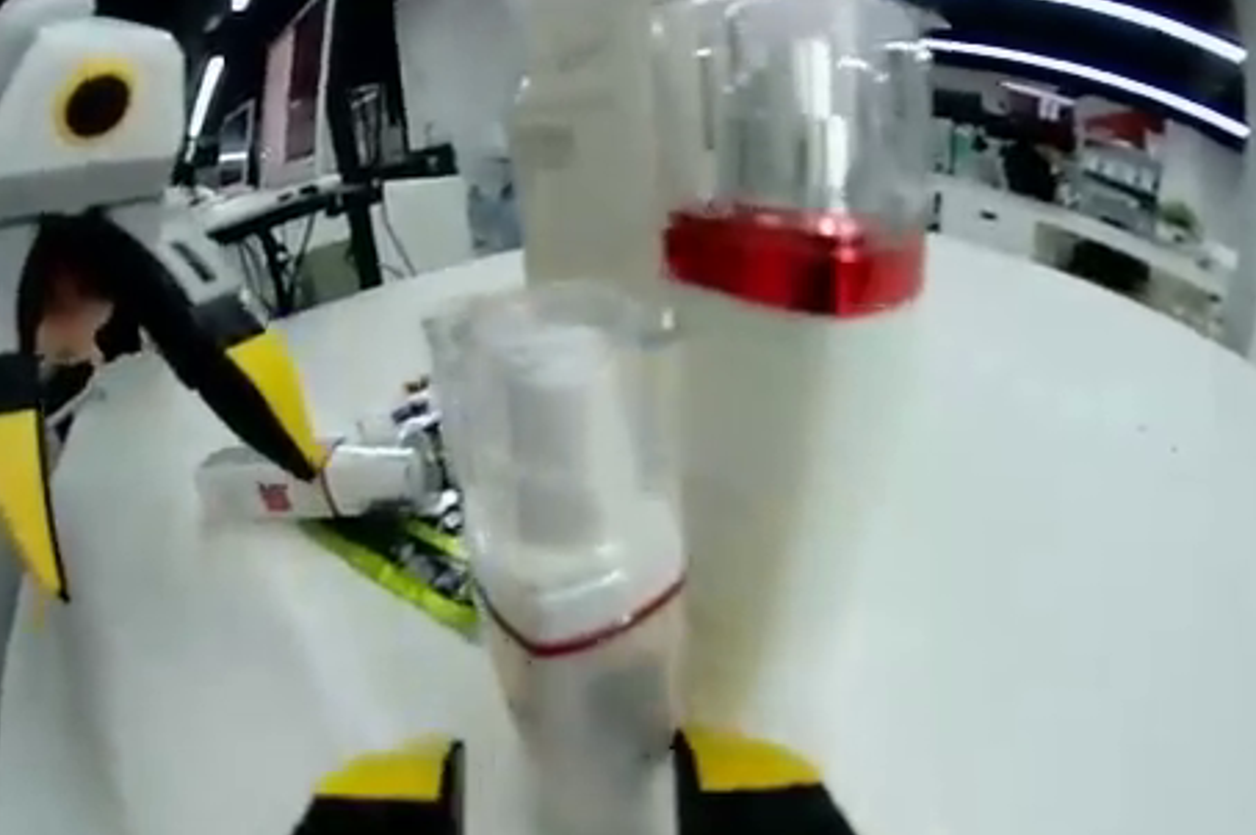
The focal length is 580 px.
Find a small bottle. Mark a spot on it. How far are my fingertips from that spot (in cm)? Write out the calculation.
Where the fingertips would meet: at (619, 716), depth ≈ 12.8 cm
Small bottle: at (554, 380), depth ≈ 6.6 cm
Ahead = object depth − fingertip depth = 6.6 − 12.8 = -6.2 cm
Right of the fingertips ≈ -1.3 cm
Down from the fingertips ≈ -6.7 cm
Distance = √(ahead² + right² + down²) = √((-6.2)² + (-1.3)² + (-6.7)²) = 9.2 cm
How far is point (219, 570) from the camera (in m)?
0.216
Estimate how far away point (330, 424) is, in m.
0.321
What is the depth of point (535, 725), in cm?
8.9
